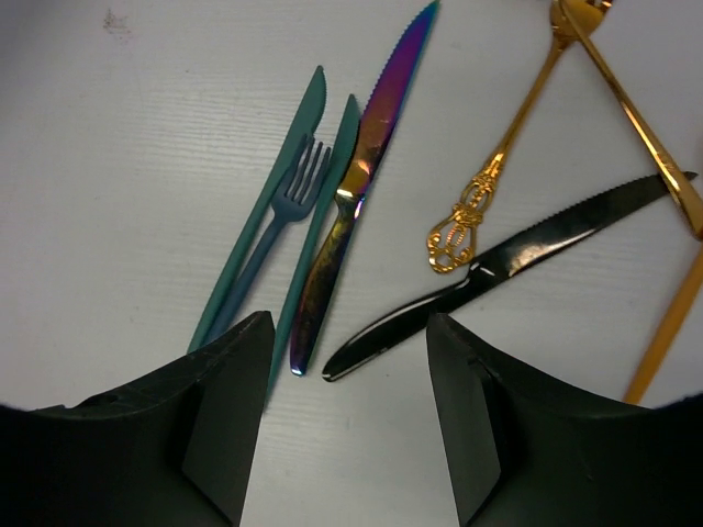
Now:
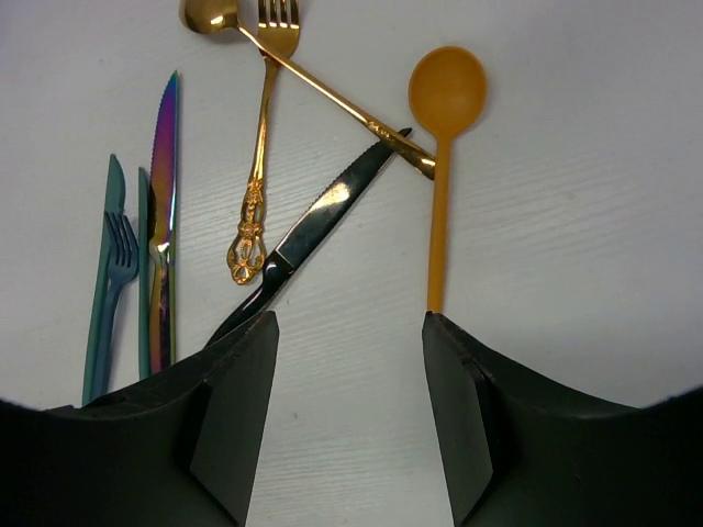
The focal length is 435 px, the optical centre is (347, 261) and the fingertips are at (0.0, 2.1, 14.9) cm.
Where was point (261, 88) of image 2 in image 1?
[540, 64]
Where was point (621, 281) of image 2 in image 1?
out of view
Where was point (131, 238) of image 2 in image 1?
[315, 173]
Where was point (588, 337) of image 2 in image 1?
out of view
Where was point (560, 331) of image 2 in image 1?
out of view
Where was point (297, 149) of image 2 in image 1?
[554, 148]
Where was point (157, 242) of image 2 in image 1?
[348, 189]
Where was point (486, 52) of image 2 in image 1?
out of view
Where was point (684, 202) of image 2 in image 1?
out of view
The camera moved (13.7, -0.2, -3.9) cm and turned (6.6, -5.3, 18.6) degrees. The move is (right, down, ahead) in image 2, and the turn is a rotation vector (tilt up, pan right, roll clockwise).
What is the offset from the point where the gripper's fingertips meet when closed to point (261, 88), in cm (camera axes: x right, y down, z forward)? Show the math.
Match in image 1: (540, 64)
Lens distortion: small
With the camera's turn undone = (540, 64) rotated by (-6.6, 5.3, -18.6) degrees = (513, 59)
Shift in x = 513 - 261 = 252 px
Pixels from centre = 513 - 347 = 166 px
Depth = (focal length * move right - pixels from centre * move ahead) / shift = (435 * 13.7 - 166 * (-3.9)) / 252 = (5959.5 - (-647.4)) / 252 = 6606.9 / 252 = 26.2 cm
Right of the camera = (x - centre x) * depth / focal length = (261 - 347) * 26.2 / 435 = -5.2 cm
Down from the camera = (y - centre y) * depth / focal length = (88 - 261) * 26.2 / 435 = -10.4 cm
From the fingertips = (right, down, depth) - fingertips = (-5.2, -10.4, 26.2) - (0.0, 2.1, 14.9) = (-5.2, -12.5, 11.3) cm
If I closed now, would that point be between the fingertips? no
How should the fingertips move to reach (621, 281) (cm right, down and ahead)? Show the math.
Match in image 1: out of view, so can't triangulate
Estimated depth: about 21.7 cm
Right of the camera = (x - centre x) * depth / focal length = (621 - 347) * 21.7 / 435 = 13.7 cm
Down from the camera = (y - centre y) * depth / focal length = (281 - 261) * 21.7 / 435 = 1.0 cm
From the fingertips = (right, down, depth) - fingertips = (13.7, 1.0, 21.7) - (0.0, 2.1, 14.9) = (13.7, -1.1, 6.8) cm
If I closed now, would that point be between the fingertips? no
